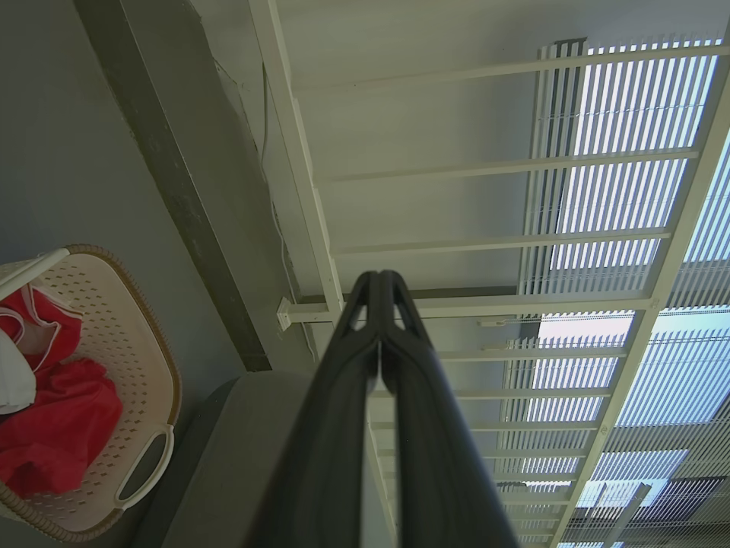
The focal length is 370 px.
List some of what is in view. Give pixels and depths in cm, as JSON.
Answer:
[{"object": "basket", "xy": [131, 365], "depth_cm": 50.7}]

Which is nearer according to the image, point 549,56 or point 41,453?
point 41,453

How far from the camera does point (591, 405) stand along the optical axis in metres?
1.280

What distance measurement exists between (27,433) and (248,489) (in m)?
0.309

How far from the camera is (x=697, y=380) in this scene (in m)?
1.276

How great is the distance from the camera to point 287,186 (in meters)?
1.048

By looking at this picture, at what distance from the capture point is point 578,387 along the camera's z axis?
1236 millimetres

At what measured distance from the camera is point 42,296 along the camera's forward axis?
16.46 inches

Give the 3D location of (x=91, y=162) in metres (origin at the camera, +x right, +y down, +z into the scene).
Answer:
(-0.412, -0.168, 0.540)

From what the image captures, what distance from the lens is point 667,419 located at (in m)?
1.410

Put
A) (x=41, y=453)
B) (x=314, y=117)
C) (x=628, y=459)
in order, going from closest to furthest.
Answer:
1. (x=41, y=453)
2. (x=314, y=117)
3. (x=628, y=459)

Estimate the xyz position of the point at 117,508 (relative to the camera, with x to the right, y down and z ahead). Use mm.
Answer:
(-273, 259, 402)

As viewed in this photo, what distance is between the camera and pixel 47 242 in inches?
18.54

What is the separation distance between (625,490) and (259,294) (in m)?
1.948

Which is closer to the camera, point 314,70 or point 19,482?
point 19,482

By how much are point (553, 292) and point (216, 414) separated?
2.974ft

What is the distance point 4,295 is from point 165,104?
0.448m

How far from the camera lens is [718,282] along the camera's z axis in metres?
1.079
